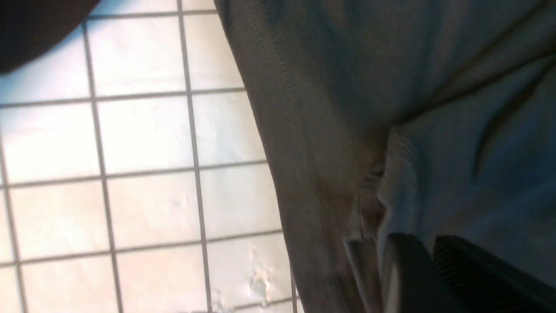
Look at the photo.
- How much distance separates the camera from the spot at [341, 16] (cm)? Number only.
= 19.6
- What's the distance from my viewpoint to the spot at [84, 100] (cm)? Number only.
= 19.6
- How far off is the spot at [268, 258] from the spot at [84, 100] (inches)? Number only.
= 5.0
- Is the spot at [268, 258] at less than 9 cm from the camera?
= no
